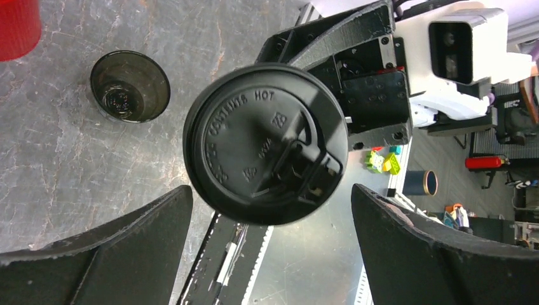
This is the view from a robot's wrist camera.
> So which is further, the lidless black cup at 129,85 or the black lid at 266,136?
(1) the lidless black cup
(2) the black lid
(1) the lidless black cup
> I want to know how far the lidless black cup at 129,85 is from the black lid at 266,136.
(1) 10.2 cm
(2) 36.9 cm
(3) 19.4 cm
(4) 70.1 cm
(2) 36.9 cm
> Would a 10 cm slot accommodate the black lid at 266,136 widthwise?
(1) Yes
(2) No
(1) Yes
